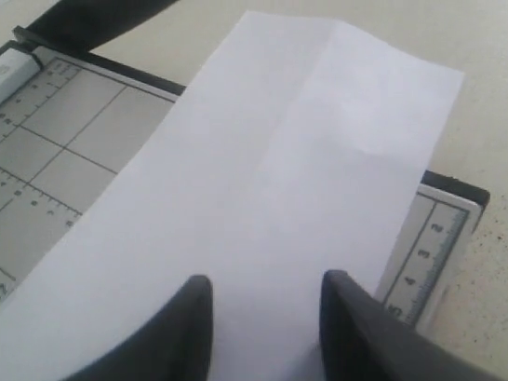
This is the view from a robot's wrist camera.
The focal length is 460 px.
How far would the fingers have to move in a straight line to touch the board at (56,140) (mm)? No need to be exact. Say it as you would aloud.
One hundred thirty millimetres.
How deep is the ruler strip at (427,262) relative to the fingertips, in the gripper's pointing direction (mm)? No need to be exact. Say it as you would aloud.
Twenty-one millimetres.
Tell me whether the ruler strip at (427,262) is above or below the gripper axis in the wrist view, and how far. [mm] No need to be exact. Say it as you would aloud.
Seven millimetres up.
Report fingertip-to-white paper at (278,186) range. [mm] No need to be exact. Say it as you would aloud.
Fifty-two millimetres.
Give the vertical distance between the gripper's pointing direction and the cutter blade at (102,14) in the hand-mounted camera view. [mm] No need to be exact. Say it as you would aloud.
Seventy-seven millimetres up.
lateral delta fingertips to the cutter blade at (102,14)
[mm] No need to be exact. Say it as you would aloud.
Sixty-eight millimetres left.
